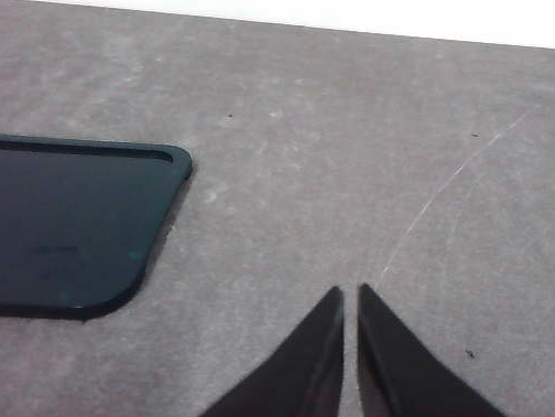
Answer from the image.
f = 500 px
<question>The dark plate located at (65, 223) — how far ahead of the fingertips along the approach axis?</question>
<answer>Around 16.9 centimetres to go.</answer>
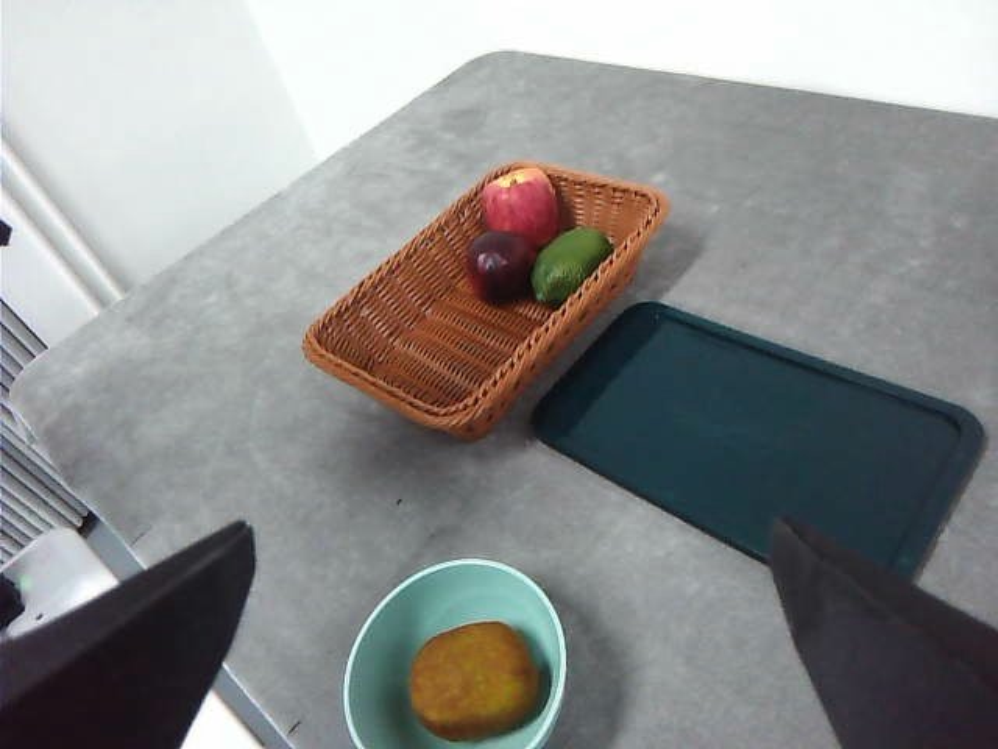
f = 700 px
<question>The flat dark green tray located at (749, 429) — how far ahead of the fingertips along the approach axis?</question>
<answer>Around 33.4 centimetres to go.</answer>
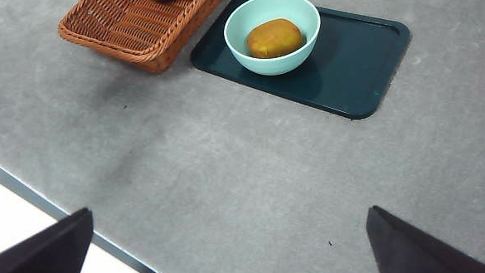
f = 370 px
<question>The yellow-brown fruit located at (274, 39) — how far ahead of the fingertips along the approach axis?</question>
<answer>Around 37.2 centimetres to go.</answer>
